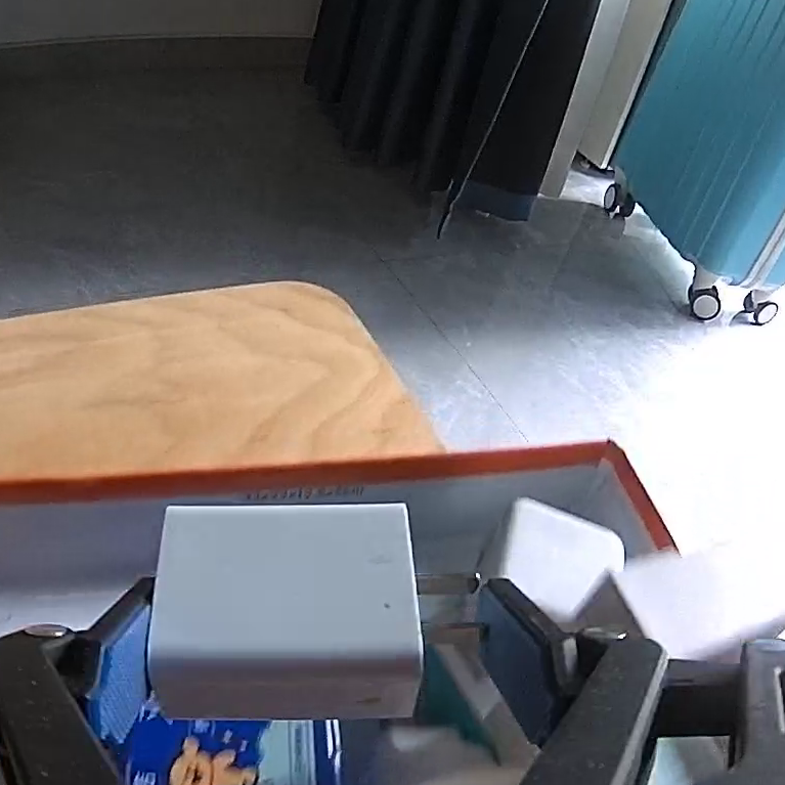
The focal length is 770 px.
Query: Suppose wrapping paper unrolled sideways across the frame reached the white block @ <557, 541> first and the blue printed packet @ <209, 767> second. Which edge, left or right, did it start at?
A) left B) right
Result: B
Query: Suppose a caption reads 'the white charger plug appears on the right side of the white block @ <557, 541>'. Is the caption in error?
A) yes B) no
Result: A
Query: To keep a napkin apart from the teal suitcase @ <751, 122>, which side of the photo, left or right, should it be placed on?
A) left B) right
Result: A
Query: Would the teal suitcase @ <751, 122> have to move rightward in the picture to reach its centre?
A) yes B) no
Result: B
